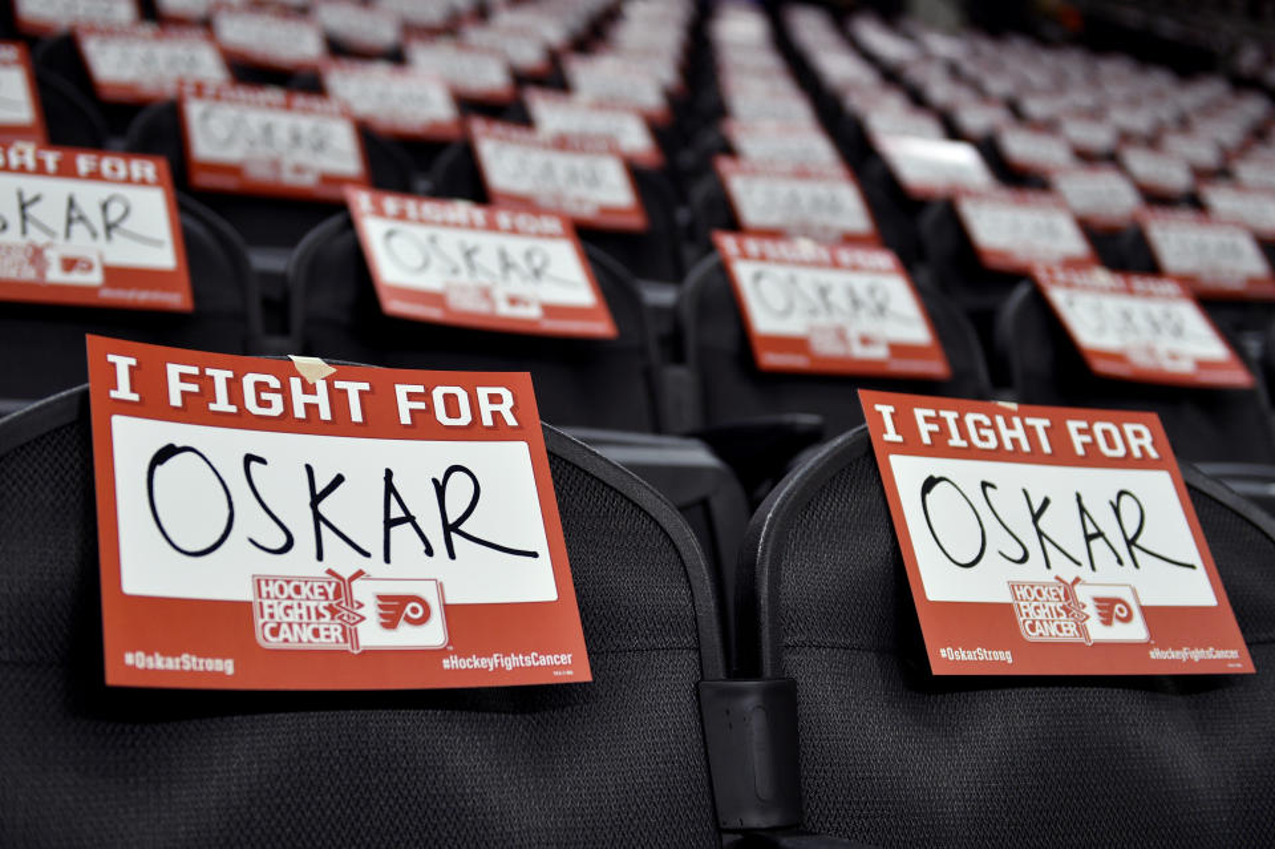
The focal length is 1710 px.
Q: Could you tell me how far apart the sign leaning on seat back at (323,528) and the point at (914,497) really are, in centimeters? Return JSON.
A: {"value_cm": 41.6}
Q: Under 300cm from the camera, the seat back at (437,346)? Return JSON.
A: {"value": true}
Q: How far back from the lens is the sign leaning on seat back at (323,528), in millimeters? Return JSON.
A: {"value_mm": 1013}
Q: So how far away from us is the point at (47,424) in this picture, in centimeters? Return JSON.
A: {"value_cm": 99.4}
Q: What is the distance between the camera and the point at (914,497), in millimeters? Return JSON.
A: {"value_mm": 1185}
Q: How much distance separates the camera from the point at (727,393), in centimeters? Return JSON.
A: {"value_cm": 207.4}
